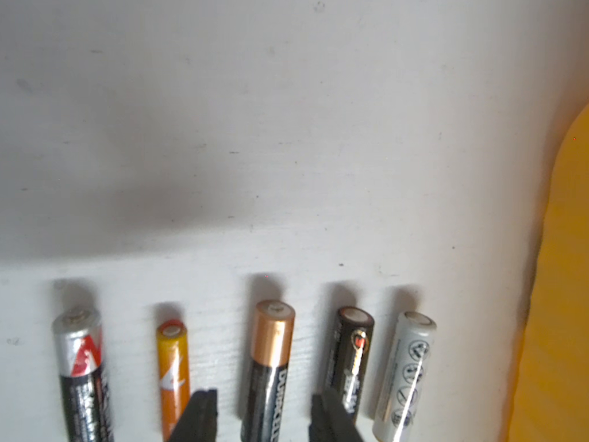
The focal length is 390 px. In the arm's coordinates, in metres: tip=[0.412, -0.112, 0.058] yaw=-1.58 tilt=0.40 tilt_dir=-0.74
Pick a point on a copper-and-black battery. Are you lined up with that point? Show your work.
Copper-and-black battery: at (270, 369)
Where the gripper would land: (233, 317)
Gap right in the image ≈ 0.009 m
Gap up in the image ≈ -0.012 m
Image right, in the arm's axes = (cos(yaw), sin(yaw)) = (cos(-1.58), sin(-1.58)) = (-0.009, -1.000)
Image up, in the arm's axes = (-sin(yaw), cos(yaw)) = (1.000, -0.009)
Move = gap right × image right + gap up × image up = 0.009 × (-0.009, -1.000) + (-0.012) × (1.000, -0.009) = (-0.012, -0.009) m
New position = tip + move = (0.412, -0.112) + (-0.012, -0.009) = (0.400, -0.121) m
Length of the move = √((-0.012)² + (-0.009)²) = 0.015 m
Lined up (within 0.02 m)? 0.015 < 0.02, so yes
